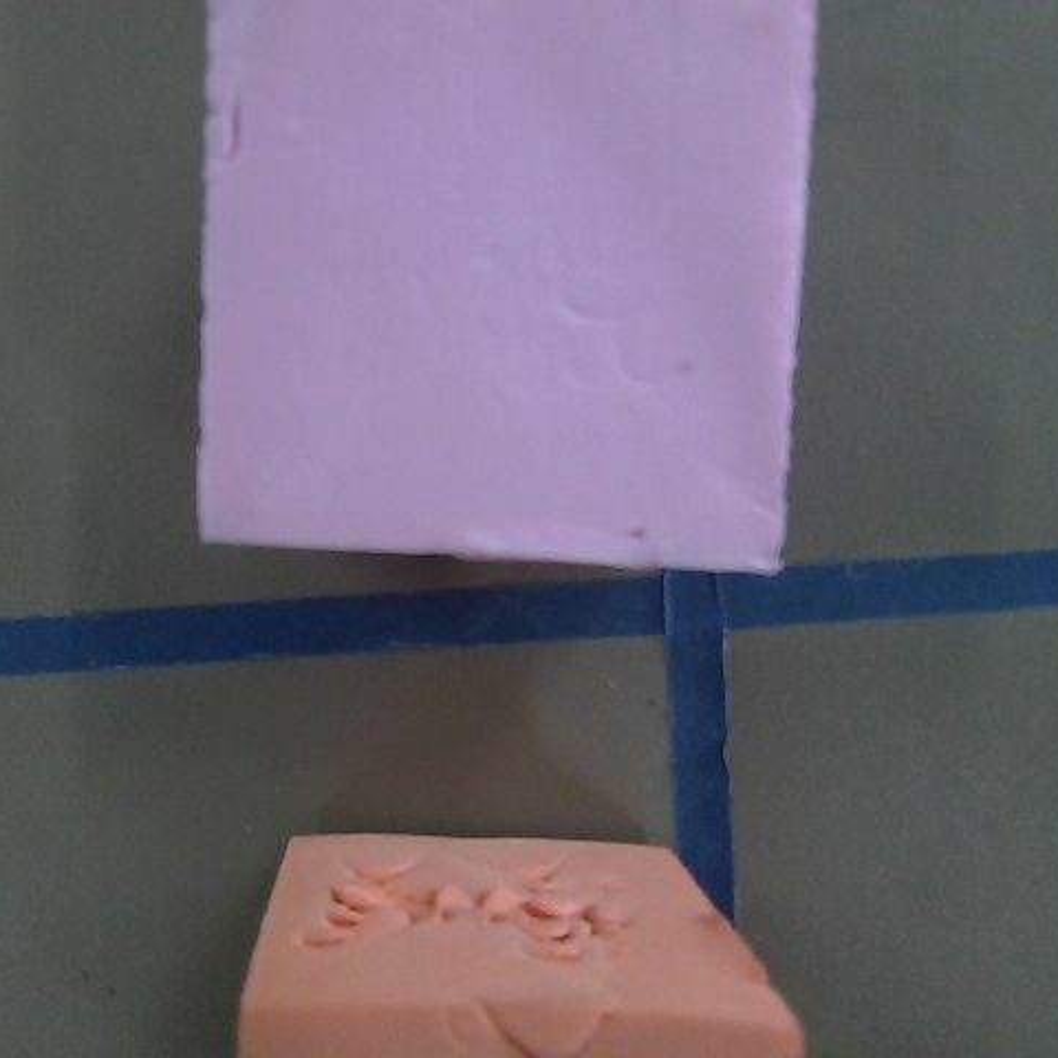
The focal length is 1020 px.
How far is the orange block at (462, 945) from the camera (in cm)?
12.7
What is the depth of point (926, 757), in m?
0.170
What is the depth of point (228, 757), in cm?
16.9
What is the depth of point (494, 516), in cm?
10.7
